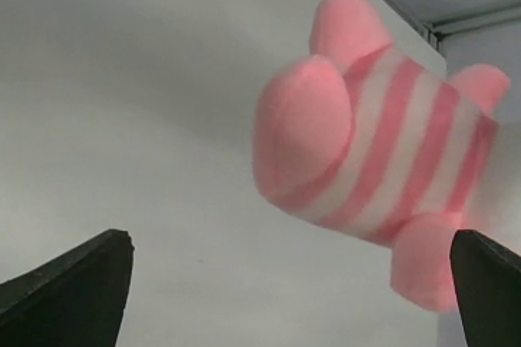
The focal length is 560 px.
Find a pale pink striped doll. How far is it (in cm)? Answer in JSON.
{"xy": [385, 154], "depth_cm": 20.3}
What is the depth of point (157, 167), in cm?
39.7
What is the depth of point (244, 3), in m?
0.486
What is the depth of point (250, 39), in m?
0.488
